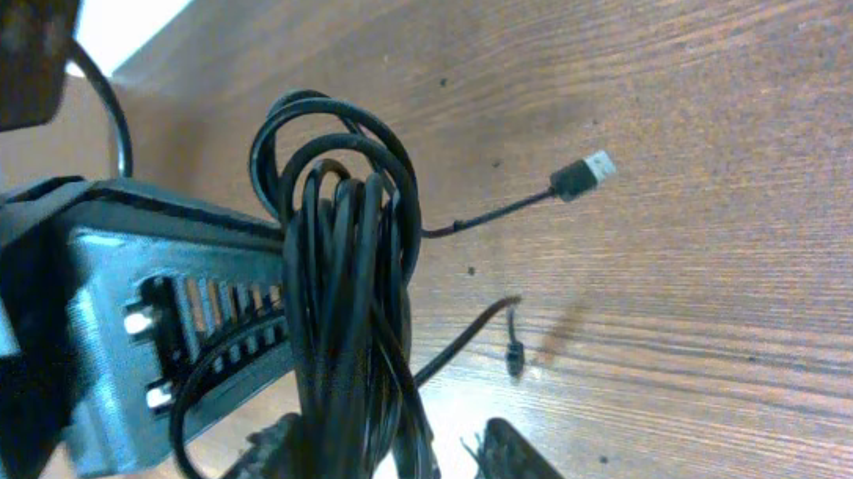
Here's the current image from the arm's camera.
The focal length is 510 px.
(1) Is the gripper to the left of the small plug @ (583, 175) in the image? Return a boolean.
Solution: true
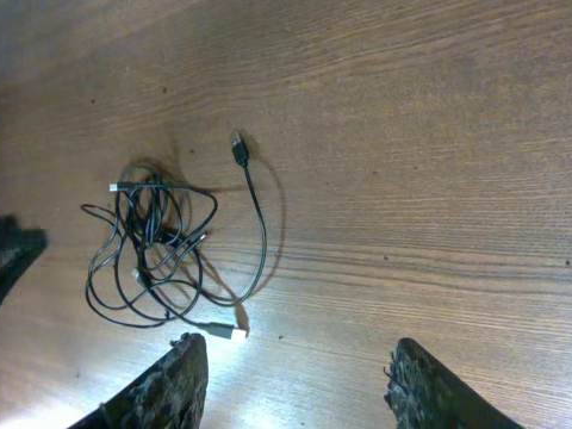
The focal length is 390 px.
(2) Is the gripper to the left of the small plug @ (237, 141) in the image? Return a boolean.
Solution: false
